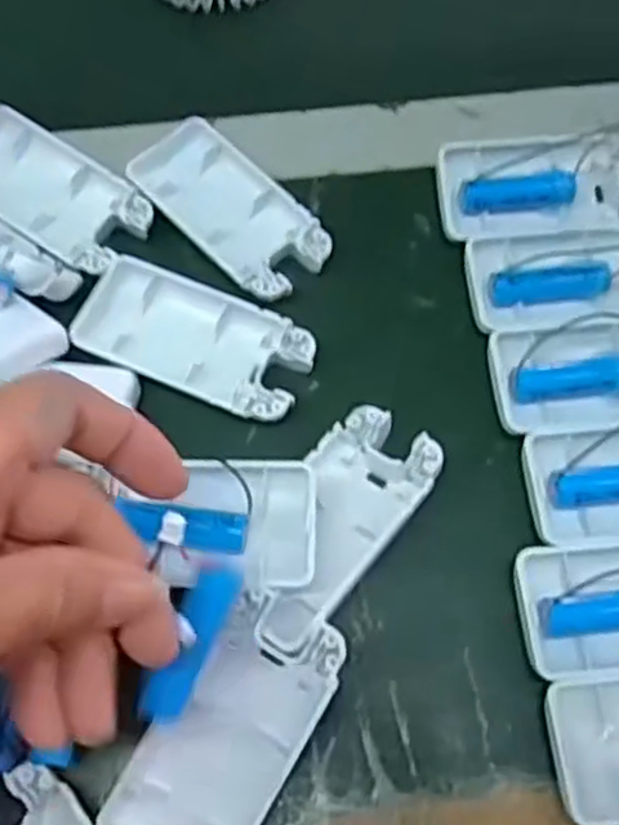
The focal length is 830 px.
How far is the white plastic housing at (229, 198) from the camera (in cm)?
36.6
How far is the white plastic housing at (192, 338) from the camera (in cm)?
34.0
